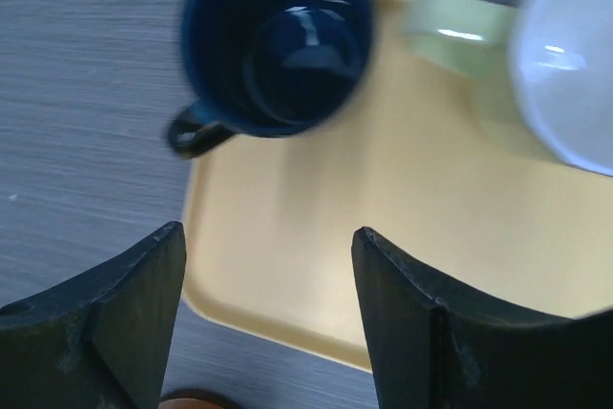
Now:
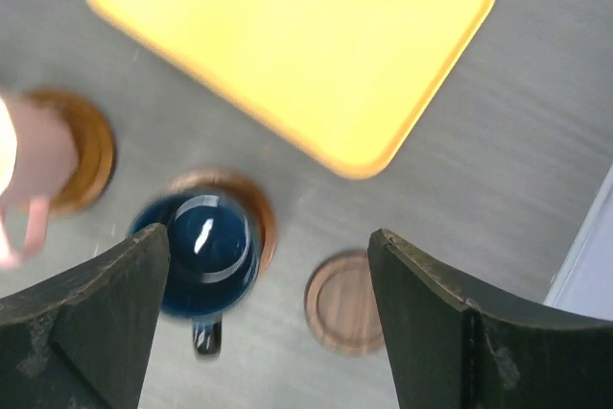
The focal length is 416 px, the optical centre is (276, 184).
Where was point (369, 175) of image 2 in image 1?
out of view
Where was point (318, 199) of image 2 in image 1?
out of view
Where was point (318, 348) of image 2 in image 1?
out of view
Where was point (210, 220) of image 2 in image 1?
out of view
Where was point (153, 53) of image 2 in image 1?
[274, 323]
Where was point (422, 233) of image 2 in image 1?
out of view
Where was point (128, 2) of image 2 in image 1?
[225, 271]
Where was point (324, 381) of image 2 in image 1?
out of view
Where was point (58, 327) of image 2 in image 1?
on the gripper
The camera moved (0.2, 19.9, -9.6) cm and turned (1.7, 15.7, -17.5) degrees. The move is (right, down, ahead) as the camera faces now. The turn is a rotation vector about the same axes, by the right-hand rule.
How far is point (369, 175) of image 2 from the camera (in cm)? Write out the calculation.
In image 1: out of view, so can't triangulate
Depth by eye ≈ 36.4 cm
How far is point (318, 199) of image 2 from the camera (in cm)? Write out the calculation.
In image 1: out of view, so can't triangulate
Depth by eye ≈ 36.4 cm
